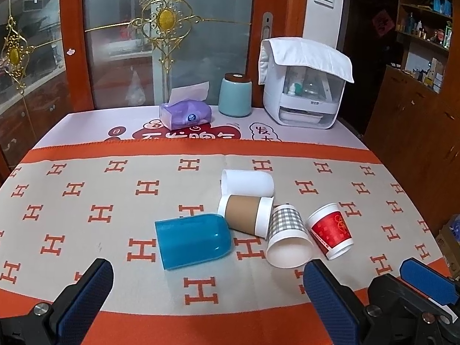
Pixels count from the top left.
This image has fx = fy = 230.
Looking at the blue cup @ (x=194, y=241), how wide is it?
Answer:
0.070 metres.
